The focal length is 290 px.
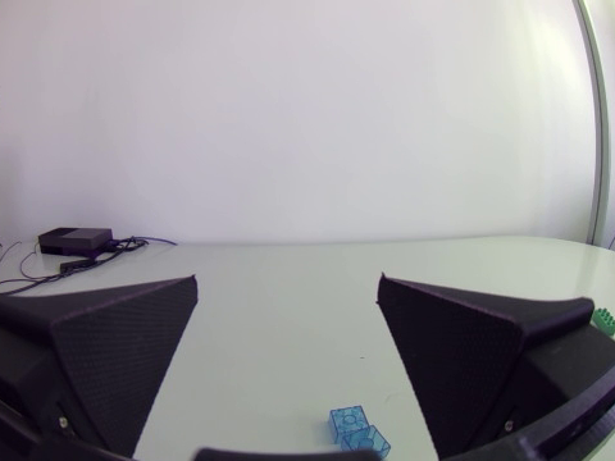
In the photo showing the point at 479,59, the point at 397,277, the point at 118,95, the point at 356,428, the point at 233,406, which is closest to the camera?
the point at 356,428

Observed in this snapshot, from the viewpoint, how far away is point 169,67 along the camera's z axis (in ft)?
2.139

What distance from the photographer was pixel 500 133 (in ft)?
2.567

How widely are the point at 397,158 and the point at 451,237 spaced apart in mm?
319

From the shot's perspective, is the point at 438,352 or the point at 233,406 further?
the point at 233,406

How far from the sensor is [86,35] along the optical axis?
0.576 m

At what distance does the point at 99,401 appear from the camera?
47 mm

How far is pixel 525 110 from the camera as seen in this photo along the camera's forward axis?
2.517 ft

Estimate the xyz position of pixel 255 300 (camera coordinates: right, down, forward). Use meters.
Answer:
(-0.090, 0.124, 0.501)

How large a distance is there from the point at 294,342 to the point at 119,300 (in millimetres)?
353

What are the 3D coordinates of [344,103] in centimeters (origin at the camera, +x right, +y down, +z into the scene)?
(10.3, -33.9, 72.5)

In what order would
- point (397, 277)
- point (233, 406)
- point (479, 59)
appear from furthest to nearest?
1. point (479, 59)
2. point (397, 277)
3. point (233, 406)

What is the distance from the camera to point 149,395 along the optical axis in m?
0.069

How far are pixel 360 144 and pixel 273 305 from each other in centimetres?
49.7

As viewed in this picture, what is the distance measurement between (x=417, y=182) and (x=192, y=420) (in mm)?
786

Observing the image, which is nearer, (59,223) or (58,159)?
(58,159)

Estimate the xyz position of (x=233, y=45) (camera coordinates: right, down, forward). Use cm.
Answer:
(-19.3, -49.9, 65.5)

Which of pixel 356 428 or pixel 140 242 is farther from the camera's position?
pixel 140 242

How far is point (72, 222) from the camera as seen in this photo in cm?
73.9

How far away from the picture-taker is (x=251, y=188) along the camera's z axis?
766mm

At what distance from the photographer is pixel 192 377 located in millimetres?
297

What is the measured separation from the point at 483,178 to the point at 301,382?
2.769ft

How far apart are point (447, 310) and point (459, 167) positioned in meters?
0.875
